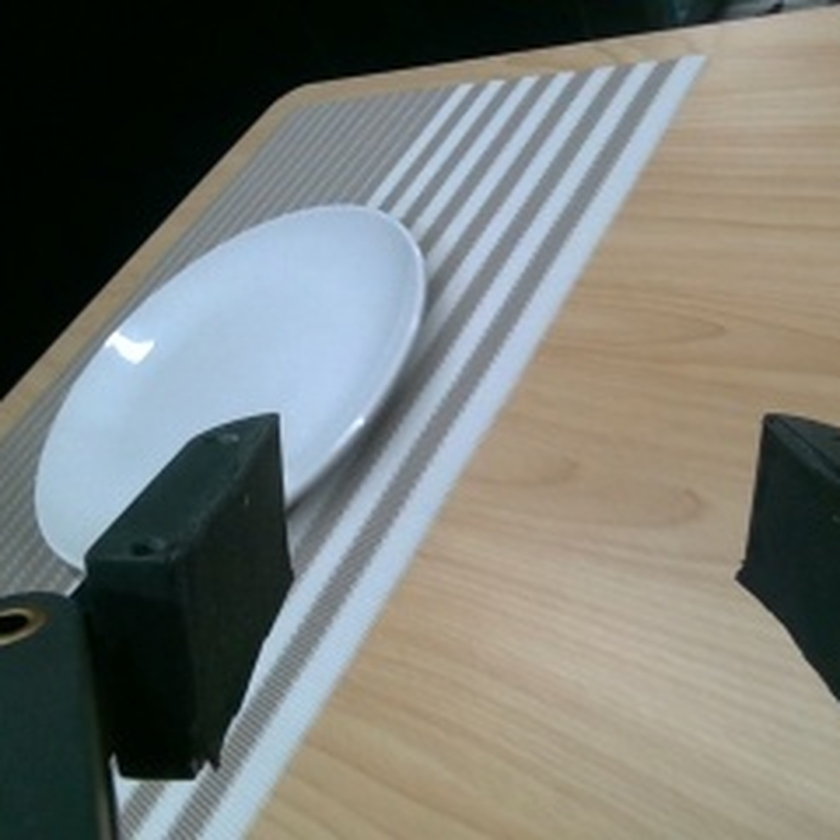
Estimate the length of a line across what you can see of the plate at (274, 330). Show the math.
True span ≈ 19.8 cm
Edges: (54, 545), (409, 234)
Span in the image = √((409 − 54)² + (545 − 234)²) = 472 px
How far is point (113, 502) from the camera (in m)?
0.331
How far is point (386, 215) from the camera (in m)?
0.348
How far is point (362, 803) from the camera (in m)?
0.203
